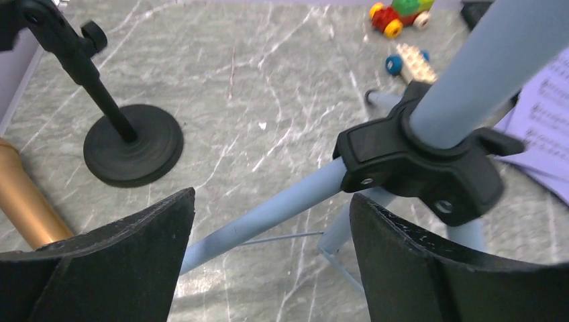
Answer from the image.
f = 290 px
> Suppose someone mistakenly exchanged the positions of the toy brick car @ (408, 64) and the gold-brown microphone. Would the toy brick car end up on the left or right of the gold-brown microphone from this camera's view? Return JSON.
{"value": "left"}
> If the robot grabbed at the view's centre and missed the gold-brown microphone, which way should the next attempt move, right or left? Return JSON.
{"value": "left"}
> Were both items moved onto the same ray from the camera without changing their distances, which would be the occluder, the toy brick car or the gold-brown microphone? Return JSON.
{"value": "the gold-brown microphone"}
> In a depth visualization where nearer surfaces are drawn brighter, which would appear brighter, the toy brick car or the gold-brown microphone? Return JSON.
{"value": "the gold-brown microphone"}
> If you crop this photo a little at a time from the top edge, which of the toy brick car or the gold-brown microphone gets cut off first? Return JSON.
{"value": "the toy brick car"}
